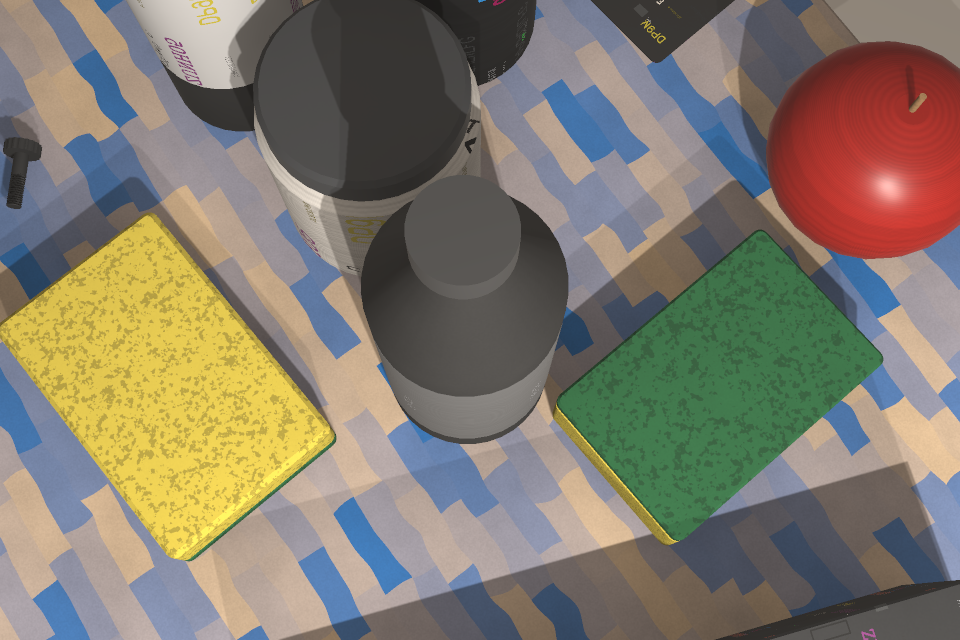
> Checking: how far is the bolt at pixel <19, 166> from my camera right now?
0.469 meters
> Checking: how far is pixel <758, 329> from my camera right now?
0.430 meters
> Checking: how far is the sponge at pixel <166, 387> from my camera right now?
0.432 meters
> Checking: how far is pixel <628, 37> from my camera right now?
0.494 meters
> Checking: how far is the bottle at pixel <465, 308> from my camera right now?
0.317 meters
> Checking: how far is pixel <23, 427> from my camera right now?
0.453 meters
> camera to pixel <149, 157> distance pls
0.481 meters
> What's the camera's distance to pixel <699, 428>?
0.421 meters
